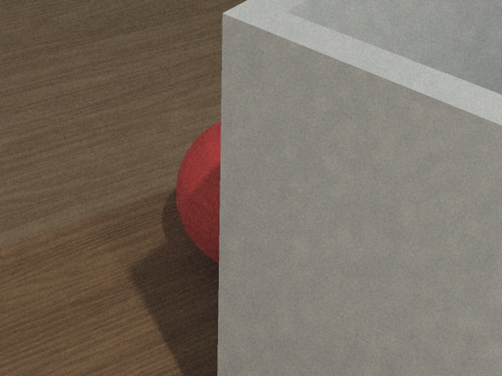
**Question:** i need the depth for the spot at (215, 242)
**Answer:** 13.6 in.

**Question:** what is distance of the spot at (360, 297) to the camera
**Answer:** 8.5 in.

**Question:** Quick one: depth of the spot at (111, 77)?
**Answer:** 88.7 in.

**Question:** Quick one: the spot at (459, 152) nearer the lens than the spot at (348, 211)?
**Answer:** Yes.

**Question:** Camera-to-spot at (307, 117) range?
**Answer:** 7.8 in.

